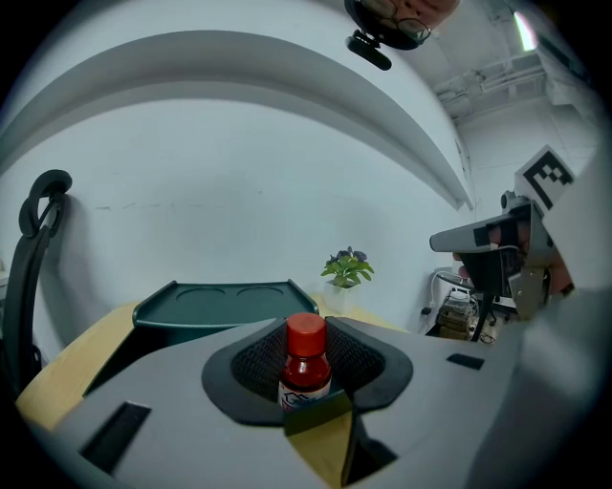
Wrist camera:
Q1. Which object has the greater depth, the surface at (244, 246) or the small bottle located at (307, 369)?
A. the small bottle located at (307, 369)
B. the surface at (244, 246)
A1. B

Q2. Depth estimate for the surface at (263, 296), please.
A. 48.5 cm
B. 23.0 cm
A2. B

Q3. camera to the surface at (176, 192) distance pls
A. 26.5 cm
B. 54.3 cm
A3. A

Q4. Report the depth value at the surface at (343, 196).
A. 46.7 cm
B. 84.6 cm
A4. A

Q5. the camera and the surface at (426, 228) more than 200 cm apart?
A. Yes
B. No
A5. B

